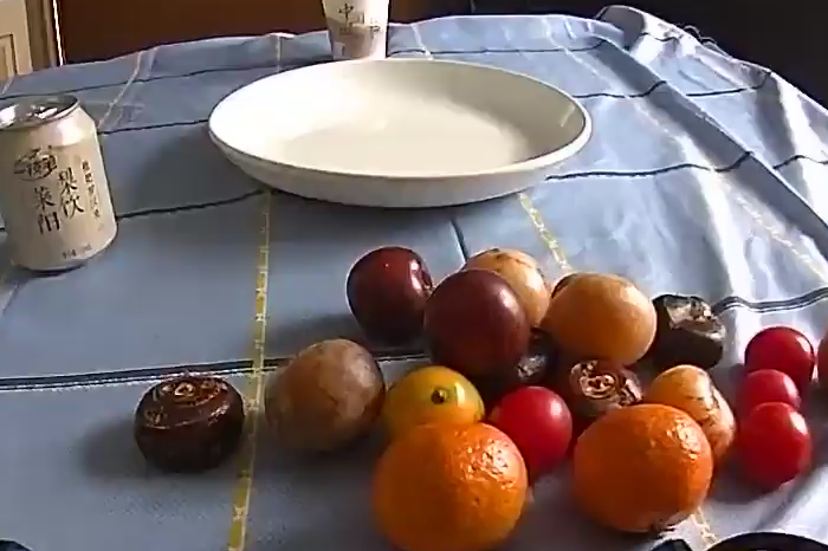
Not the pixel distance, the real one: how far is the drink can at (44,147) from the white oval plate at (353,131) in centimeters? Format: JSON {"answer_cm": 24.8}
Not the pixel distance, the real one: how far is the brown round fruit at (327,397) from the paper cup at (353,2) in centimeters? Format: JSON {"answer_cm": 53.4}
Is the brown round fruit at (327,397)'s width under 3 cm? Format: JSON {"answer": false}
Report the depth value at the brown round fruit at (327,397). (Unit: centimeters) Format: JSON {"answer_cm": 25.3}
